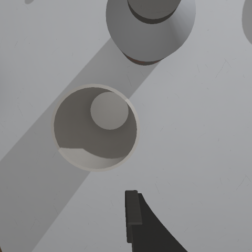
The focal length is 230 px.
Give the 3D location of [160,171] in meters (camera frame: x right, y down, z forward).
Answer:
(0.050, 0.066, 0.336)

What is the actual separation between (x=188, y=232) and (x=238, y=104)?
202 millimetres

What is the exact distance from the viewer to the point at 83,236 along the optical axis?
1.205 ft

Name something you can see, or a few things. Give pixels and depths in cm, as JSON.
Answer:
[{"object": "bottle", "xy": [147, 35], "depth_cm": 15.3}]

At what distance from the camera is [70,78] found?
314mm

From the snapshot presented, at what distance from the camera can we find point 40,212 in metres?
0.362

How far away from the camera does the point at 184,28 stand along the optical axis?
0.164 meters

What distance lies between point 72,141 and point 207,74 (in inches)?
7.49

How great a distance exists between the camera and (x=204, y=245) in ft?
1.176

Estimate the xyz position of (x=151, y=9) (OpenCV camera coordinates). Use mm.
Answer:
(14, -61, 122)

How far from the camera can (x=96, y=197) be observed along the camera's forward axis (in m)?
0.351

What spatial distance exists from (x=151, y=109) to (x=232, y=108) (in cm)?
10.6

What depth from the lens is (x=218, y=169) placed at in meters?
0.330

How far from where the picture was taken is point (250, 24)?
0.288 meters

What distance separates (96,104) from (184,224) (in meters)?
0.222
